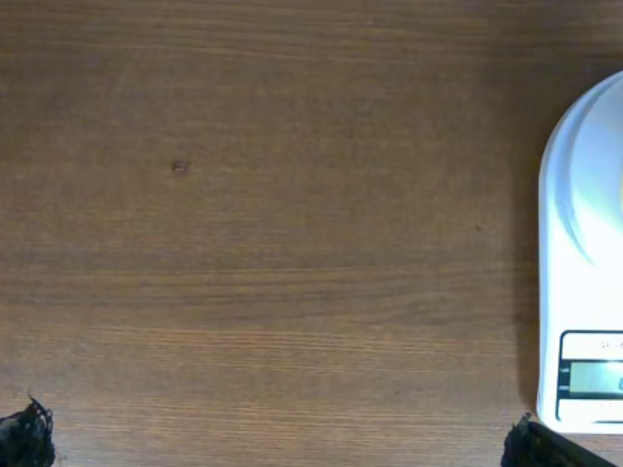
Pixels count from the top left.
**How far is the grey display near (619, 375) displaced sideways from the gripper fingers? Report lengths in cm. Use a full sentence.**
Centering the tool tip on the grey display near (619, 375) calls for a sideways translation of 19.7 cm right.

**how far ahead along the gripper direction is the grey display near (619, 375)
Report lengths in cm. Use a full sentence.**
Along where the gripper points, the separation between its tips and the grey display near (619, 375) is 16.1 cm.

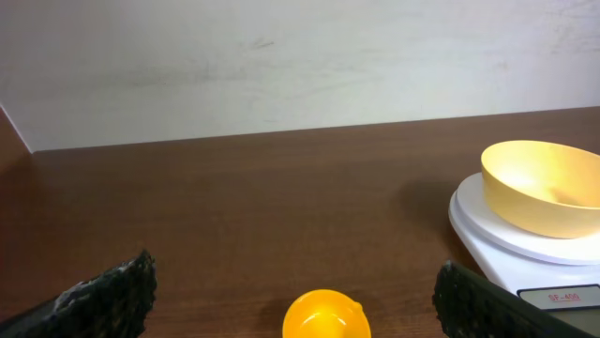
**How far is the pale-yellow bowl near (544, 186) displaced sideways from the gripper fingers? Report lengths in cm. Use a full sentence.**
Centering the tool tip on the pale-yellow bowl calls for a sideways translation of 26.5 cm right.

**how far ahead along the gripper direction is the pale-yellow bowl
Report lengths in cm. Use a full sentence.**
Along where the gripper points, the separation between its tips and the pale-yellow bowl is 21.6 cm.

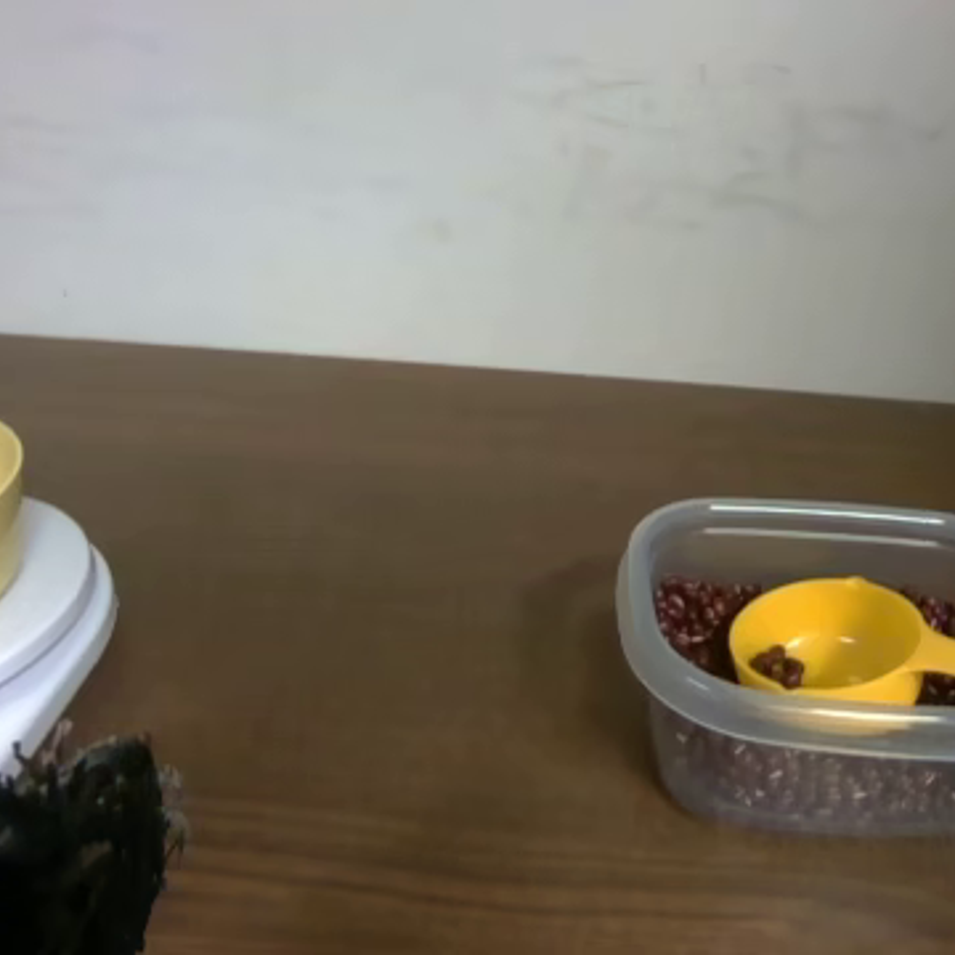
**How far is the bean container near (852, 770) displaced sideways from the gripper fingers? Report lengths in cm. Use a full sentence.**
Centering the tool tip on the bean container calls for a sideways translation of 8.3 cm right.

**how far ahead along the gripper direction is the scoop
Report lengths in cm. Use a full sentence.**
Along where the gripper points, the separation between its tips and the scoop is 18.8 cm.

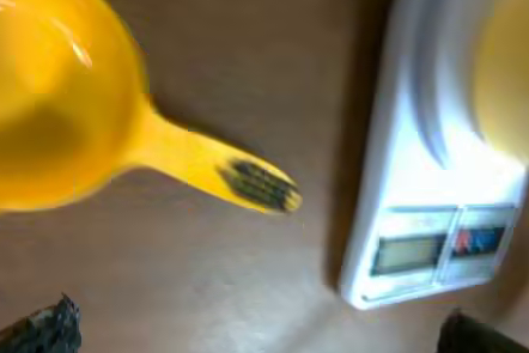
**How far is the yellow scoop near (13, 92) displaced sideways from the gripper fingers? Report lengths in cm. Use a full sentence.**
Centering the tool tip on the yellow scoop near (13, 92) calls for a sideways translation of 7.9 cm left.

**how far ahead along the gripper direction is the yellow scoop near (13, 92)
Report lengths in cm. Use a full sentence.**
Along where the gripper points, the separation between its tips and the yellow scoop near (13, 92) is 5.4 cm.

